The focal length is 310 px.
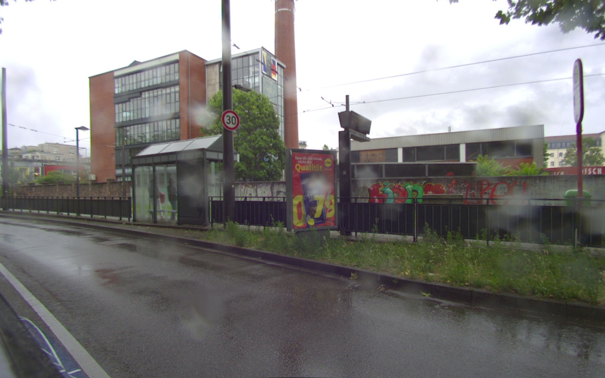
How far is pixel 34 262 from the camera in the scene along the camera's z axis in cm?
695

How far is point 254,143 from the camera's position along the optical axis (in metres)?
31.6

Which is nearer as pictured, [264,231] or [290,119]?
[290,119]

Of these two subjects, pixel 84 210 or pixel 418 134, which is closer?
pixel 84 210

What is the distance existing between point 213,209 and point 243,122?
298cm

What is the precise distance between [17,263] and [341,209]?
23.9ft

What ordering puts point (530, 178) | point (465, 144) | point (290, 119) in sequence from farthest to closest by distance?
1. point (465, 144)
2. point (530, 178)
3. point (290, 119)

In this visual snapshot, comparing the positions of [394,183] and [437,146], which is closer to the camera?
[394,183]

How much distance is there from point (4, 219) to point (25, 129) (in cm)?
749

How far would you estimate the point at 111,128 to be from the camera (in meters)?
44.0

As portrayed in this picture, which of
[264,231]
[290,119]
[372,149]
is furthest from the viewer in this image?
[372,149]

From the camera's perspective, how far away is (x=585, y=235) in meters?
5.74

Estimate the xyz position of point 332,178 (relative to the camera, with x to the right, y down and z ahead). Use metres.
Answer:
(0.83, -0.22, 7.59)

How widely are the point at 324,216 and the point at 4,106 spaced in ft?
88.8

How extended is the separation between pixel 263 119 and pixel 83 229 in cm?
974

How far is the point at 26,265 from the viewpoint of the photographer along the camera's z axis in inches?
264

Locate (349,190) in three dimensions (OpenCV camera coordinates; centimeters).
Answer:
(132, 7, 800)

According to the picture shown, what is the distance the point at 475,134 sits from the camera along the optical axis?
68.2 ft

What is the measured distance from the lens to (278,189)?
65.6 feet

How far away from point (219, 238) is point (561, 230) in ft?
25.0

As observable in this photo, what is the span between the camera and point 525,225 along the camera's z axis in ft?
20.3

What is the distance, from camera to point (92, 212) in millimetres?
14923

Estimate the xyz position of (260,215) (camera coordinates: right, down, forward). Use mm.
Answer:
(-1099, 790, 9348)
